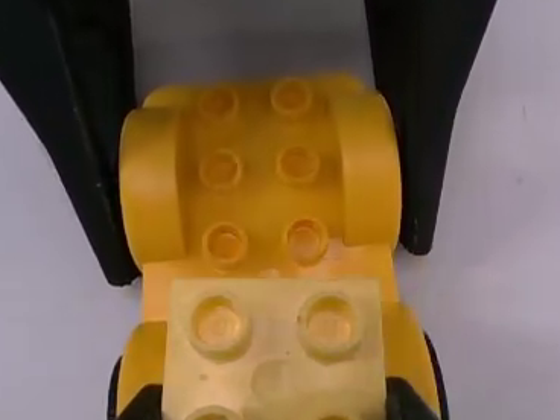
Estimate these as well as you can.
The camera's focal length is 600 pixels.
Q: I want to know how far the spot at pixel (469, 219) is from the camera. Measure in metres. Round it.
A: 0.15 m
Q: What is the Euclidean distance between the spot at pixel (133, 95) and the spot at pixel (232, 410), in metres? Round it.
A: 0.09 m
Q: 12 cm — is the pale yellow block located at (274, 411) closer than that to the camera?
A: yep
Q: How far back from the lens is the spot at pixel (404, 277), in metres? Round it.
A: 0.14 m
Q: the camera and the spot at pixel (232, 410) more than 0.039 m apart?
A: yep
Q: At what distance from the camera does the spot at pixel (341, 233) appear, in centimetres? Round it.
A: 12 cm
